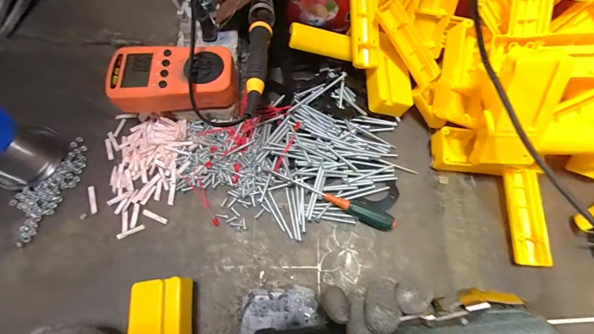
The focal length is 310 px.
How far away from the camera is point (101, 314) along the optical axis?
0.29 m

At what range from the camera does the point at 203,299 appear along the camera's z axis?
0.974ft

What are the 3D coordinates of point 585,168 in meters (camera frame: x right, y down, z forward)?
(0.316, 0.002, 0.335)

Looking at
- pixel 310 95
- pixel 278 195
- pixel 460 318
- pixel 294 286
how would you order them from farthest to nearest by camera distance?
1. pixel 310 95
2. pixel 278 195
3. pixel 294 286
4. pixel 460 318

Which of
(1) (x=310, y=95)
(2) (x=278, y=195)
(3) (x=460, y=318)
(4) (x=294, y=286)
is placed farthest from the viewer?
(1) (x=310, y=95)

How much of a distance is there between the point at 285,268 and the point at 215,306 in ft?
0.25

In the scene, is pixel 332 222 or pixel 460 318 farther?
pixel 332 222

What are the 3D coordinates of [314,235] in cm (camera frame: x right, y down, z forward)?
(1.8, 7.2, 32.1)

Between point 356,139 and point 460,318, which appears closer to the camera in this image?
point 460,318

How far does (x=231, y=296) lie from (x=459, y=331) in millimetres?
201

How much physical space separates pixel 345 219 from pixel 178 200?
0.18 meters

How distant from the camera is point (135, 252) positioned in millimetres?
315

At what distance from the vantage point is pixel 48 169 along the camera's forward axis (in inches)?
13.30

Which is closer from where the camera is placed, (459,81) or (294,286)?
(294,286)

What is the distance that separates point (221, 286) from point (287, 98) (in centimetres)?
22.7

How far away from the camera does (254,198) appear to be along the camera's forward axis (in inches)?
13.13

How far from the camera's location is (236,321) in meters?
0.29

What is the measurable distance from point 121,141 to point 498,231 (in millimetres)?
435

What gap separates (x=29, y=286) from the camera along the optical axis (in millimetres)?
304

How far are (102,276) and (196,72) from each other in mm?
228

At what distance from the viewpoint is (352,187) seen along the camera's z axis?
1.101 feet

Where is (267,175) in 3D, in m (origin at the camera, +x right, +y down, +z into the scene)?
(-0.033, 0.009, 0.339)

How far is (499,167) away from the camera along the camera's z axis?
334mm
